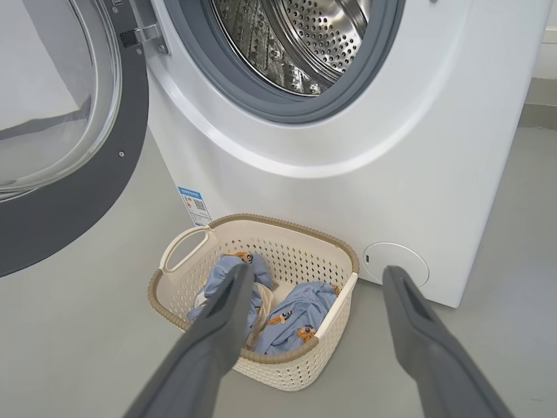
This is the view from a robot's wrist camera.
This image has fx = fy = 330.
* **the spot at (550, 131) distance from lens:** 0.887 m
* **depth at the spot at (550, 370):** 0.409 m
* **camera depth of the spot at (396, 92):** 0.361 m
